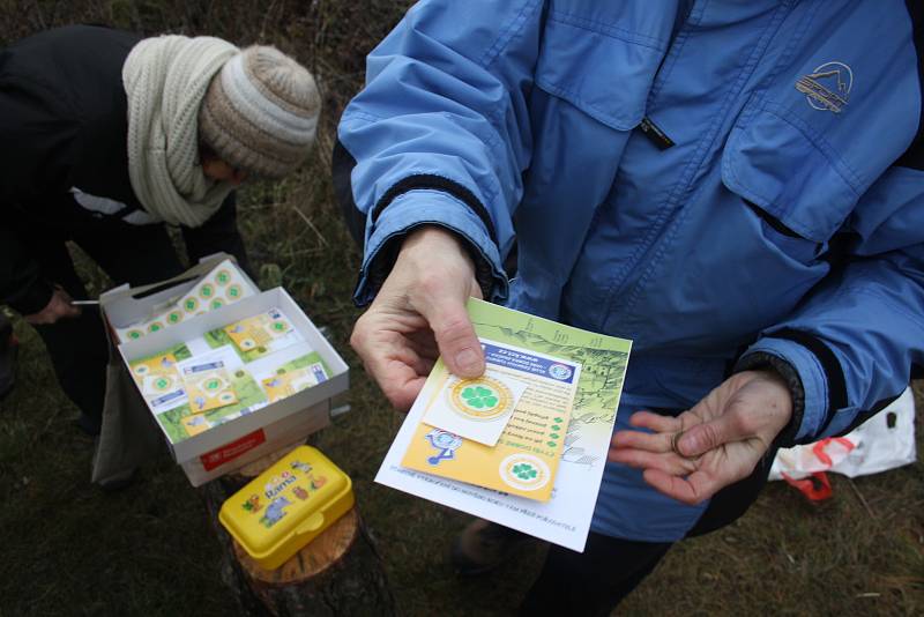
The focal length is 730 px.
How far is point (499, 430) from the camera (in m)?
0.649
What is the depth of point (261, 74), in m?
1.050
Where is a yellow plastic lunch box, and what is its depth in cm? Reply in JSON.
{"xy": [288, 506], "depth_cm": 96.8}
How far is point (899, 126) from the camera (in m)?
0.635
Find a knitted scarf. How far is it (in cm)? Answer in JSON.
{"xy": [171, 126], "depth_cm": 104.5}
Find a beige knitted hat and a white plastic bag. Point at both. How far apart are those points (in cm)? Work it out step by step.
Beige knitted hat: at (261, 112), depth ~ 106.0 cm
White plastic bag: at (857, 446), depth ~ 146.5 cm
Offset across the image ~ 122.2 cm
Depth offset = 146.5 - 106.0 = 40.5 cm
Total distance = sqrt(offset across the image**2 + depth offset**2) = sqrt(122.2**2 + 40.5**2) = 128.7 cm
